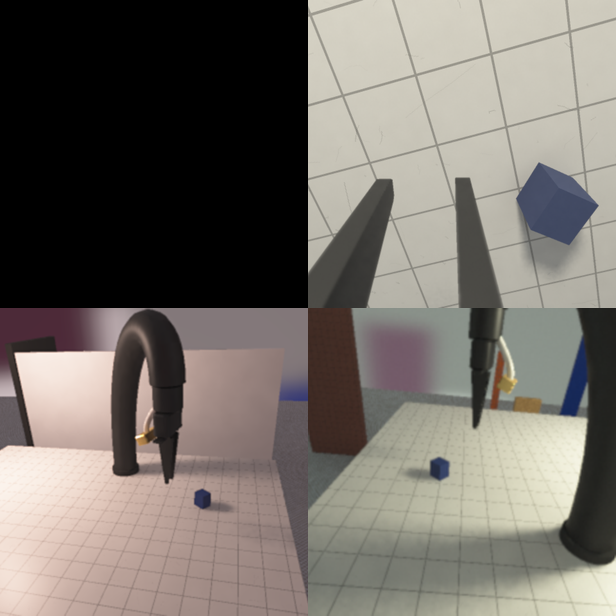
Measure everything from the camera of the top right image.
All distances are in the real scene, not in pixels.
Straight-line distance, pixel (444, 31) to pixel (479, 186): 0.110 m.
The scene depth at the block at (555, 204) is 0.187 m.
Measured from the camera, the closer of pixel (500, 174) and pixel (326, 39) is pixel (326, 39).
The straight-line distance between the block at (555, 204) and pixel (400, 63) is 0.130 m.
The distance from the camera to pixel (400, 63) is 0.187 m.
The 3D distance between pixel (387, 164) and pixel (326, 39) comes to 0.088 m.
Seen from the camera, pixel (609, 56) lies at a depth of 0.195 m.
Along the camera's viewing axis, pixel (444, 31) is 0.182 m out.
